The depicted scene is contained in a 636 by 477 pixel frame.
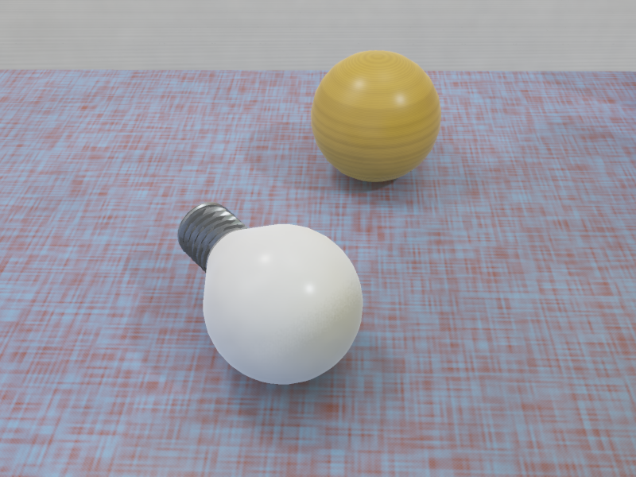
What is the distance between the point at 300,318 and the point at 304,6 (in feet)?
1.926

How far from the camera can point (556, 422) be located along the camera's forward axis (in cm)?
26.9

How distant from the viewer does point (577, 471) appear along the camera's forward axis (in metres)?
0.253

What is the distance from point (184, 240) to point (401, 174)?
12.6 cm

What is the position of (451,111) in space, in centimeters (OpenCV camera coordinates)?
(8.2, -7.8, 45.5)

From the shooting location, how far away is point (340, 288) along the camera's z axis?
0.846ft

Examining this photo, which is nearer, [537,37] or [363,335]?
[363,335]

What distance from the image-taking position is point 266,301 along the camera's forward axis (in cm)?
24.9

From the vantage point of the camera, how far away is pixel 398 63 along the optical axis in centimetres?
35.9

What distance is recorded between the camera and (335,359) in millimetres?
266

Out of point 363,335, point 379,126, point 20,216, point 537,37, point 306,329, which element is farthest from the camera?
point 537,37

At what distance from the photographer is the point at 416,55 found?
0.799m

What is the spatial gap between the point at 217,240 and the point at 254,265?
0.044m

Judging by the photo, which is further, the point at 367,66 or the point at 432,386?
the point at 367,66

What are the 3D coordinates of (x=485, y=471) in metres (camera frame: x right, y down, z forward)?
(0.057, 0.080, 0.253)

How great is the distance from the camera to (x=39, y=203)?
38.4 cm

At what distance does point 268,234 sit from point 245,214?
0.112m
